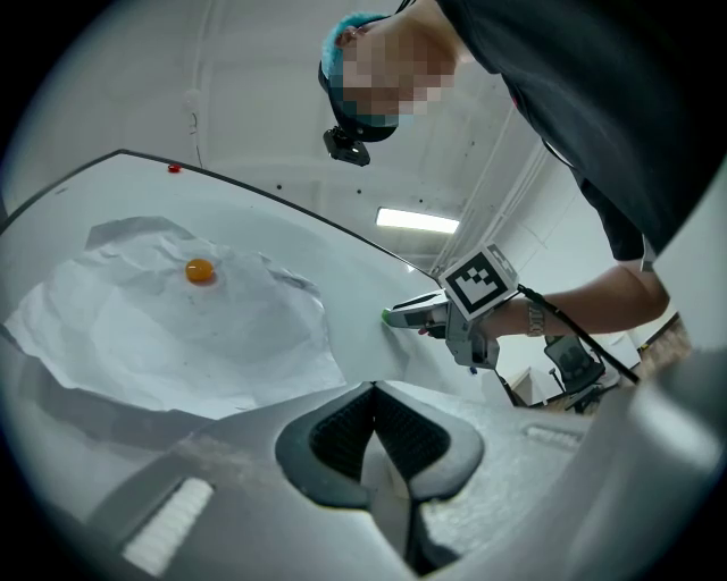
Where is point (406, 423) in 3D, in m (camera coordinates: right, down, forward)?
(0.020, 0.066, 0.072)

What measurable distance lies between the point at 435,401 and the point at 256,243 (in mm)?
285

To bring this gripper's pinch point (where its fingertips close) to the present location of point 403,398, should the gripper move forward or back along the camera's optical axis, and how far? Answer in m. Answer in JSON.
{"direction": "back", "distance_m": 0.029}

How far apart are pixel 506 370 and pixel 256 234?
3868 millimetres

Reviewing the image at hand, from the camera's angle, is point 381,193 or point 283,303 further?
point 381,193

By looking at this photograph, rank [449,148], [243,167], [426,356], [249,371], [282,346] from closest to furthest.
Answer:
[249,371] → [282,346] → [426,356] → [243,167] → [449,148]

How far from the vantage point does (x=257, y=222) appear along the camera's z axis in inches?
10.31

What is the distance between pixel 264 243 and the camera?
240 mm

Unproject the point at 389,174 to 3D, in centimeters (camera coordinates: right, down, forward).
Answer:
(33.9, -174.3, 221.8)

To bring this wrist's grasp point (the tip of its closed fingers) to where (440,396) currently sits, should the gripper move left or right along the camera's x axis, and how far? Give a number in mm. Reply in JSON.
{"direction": "right", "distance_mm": 32}

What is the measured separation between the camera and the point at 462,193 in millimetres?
2739

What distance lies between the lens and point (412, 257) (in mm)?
3410

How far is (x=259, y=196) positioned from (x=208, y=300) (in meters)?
0.309

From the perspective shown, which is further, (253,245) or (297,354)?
(253,245)

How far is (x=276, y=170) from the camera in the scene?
1.762m

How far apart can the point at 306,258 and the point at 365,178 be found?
2472 millimetres

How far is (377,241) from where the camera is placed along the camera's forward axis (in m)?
3.011

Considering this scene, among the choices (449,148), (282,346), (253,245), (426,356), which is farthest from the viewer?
(449,148)

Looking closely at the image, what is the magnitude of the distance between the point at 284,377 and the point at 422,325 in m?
0.193

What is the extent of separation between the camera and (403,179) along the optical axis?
232.9cm

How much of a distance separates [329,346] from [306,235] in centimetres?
24.5

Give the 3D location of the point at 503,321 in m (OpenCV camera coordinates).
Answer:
(0.178, 0.038, 0.186)

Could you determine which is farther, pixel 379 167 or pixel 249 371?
pixel 379 167

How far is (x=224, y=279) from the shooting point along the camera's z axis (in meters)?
0.158

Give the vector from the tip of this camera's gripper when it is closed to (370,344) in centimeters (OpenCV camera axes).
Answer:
(-0.1, 2.2, 12.9)

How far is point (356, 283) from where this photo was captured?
32.9 centimetres

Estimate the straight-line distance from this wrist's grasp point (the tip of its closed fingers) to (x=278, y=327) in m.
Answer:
0.114
